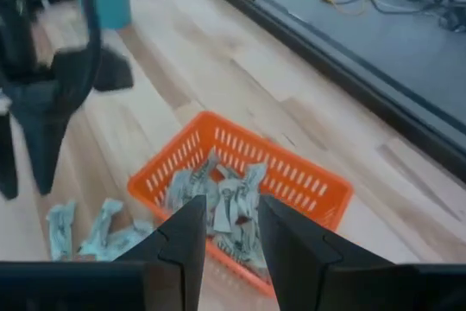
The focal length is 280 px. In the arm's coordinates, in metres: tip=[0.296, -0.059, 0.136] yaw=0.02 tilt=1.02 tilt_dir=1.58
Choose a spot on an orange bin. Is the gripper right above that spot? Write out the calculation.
Orange bin: at (315, 191)
Spot straight below the gripper: (215, 293)
Offset right in the picture ≈ 0.089 m
Offset up in the picture ≈ 0.076 m
Picture right, in the arm's axes = (cos(yaw), sin(yaw)) = (cos(0.02), sin(0.02)) = (1.000, 0.020)
Picture up, in the arm's axes = (-sin(yaw), cos(yaw)) = (-0.020, 1.000)
Move = offset right × picture right + offset up × picture up = 0.089 × (1.000, 0.020) + 0.076 × (-0.020, 1.000) = (0.087, 0.078) m
New position = tip + move = (0.296, -0.059) + (0.087, 0.078) = (0.383, 0.019) m
Distance to move = √(0.087² + 0.078²) = 0.117 m
Lined up (within 0.02 m)? 0.117 ≥ 0.02, so no
